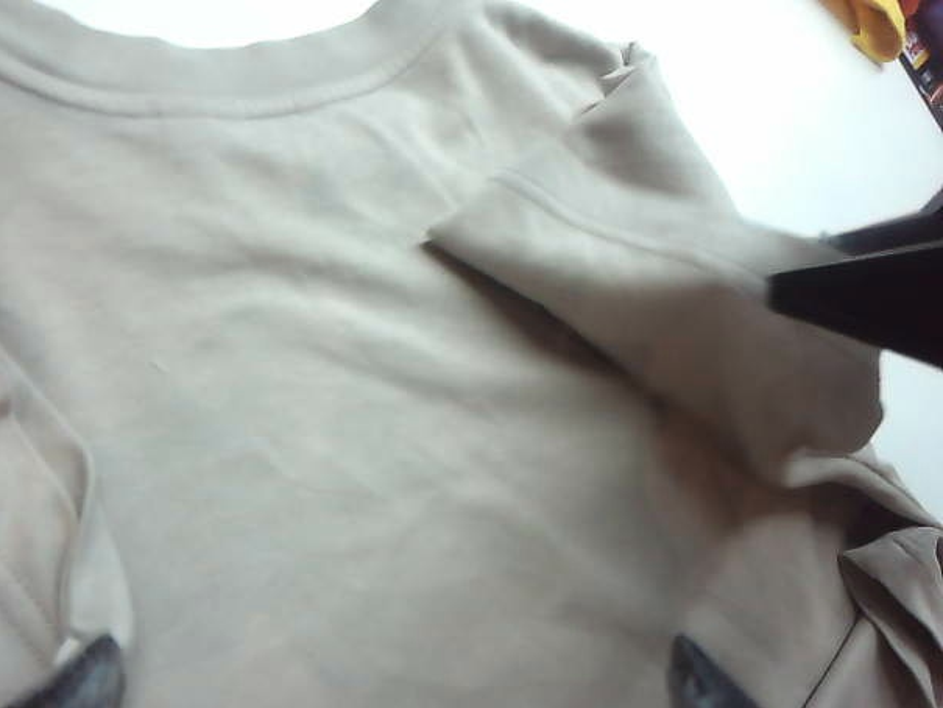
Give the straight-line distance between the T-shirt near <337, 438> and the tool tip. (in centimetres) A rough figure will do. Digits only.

13

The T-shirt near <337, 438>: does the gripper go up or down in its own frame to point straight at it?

down

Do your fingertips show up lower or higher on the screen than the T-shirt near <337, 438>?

lower

